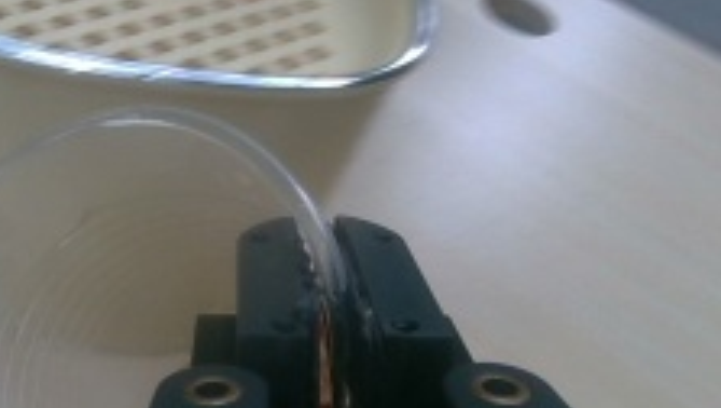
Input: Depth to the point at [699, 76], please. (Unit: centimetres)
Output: 49.4 centimetres.
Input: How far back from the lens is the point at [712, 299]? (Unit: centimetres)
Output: 35.5 centimetres.
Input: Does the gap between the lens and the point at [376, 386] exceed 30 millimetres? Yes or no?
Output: Yes.
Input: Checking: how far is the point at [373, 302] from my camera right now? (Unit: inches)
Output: 3.3 inches.
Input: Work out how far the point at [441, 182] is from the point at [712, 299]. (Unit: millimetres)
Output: 136 millimetres.
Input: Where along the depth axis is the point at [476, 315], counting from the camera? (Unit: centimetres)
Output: 30.4 centimetres.
